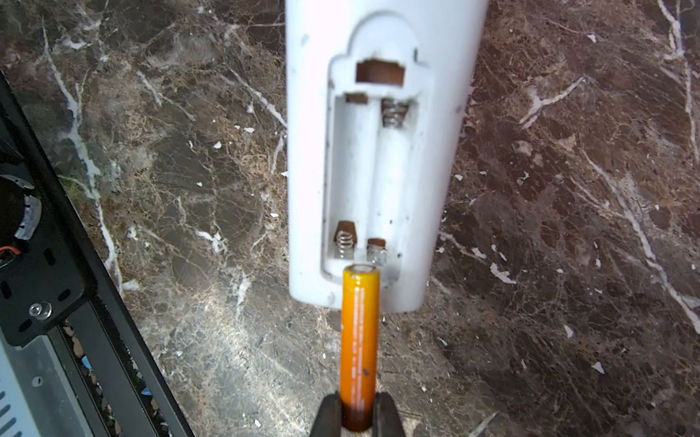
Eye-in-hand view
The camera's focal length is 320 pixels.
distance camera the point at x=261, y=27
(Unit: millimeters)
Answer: 320 mm
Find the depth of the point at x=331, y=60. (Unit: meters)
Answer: 0.080 m
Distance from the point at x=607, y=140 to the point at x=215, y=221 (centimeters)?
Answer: 33.1 cm
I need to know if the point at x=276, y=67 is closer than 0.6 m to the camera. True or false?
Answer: true
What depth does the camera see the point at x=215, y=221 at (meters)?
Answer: 0.270 m
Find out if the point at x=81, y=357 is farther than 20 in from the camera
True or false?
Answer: false
